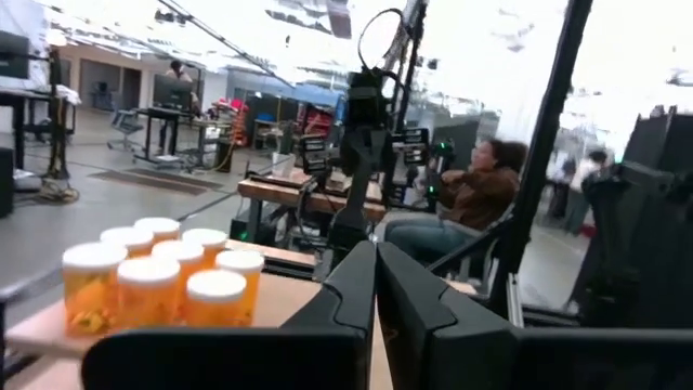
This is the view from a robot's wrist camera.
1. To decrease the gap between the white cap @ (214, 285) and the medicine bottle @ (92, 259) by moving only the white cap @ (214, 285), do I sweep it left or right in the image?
left
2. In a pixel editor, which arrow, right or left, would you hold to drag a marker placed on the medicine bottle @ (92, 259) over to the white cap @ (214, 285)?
right
